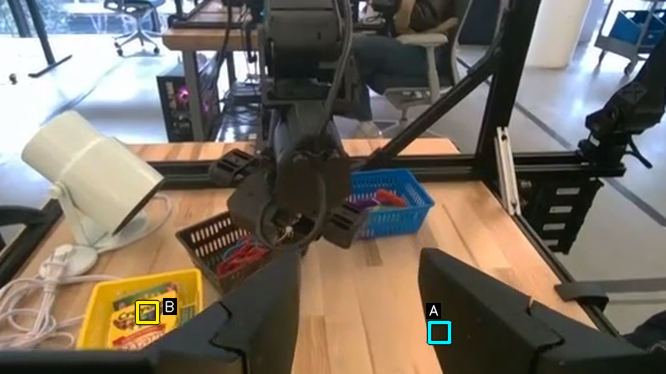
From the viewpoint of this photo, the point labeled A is 91 mm away.
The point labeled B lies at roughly 431 mm from the camera.
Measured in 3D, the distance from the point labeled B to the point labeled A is 418 mm.
